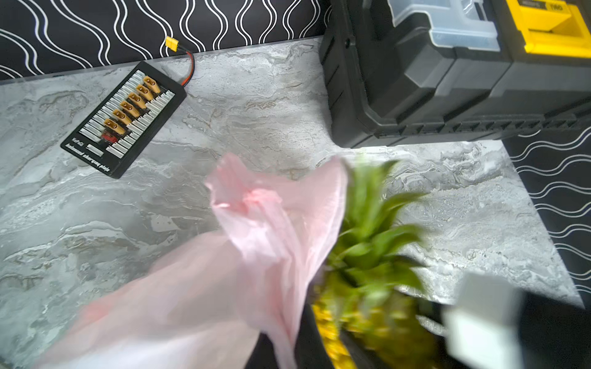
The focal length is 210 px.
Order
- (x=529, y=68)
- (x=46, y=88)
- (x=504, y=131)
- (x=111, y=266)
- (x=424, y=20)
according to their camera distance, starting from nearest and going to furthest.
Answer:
(x=424, y=20) < (x=529, y=68) < (x=111, y=266) < (x=46, y=88) < (x=504, y=131)

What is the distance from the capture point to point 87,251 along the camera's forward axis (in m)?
0.24

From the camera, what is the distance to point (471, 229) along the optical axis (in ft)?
1.21

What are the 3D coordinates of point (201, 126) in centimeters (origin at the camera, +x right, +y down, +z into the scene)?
(-13.0, -6.6, 30.1)

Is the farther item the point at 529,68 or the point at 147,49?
the point at 147,49

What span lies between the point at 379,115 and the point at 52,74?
422mm

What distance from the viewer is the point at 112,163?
0.25 m

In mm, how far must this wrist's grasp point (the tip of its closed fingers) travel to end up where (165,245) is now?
230

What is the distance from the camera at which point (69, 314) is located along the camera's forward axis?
0.742ft

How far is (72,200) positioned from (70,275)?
8.0 centimetres

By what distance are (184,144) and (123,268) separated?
0.16 m

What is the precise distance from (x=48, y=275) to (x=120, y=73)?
0.25m

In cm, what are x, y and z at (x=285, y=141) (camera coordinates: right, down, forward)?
(-0.8, -4.9, 32.5)

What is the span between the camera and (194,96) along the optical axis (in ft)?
1.01

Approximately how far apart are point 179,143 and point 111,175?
0.09 m

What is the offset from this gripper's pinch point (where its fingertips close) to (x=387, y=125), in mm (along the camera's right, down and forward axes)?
(111, -103, 141)

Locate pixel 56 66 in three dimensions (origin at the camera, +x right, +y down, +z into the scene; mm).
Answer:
(-328, -142, 288)

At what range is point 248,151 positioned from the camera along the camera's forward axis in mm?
309

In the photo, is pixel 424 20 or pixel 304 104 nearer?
pixel 424 20

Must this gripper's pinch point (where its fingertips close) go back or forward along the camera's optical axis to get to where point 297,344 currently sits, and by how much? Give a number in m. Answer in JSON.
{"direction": "back", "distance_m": 0.035}

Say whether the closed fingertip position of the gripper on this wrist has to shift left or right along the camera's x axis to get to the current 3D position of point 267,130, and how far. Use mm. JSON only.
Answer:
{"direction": "left", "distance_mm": 38}

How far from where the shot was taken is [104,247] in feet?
0.81

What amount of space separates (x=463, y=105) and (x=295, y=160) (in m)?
0.21

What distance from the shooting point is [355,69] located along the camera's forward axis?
248 millimetres

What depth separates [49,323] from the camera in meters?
0.22

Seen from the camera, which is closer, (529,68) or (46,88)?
(529,68)

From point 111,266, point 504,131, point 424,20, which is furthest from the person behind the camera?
point 504,131
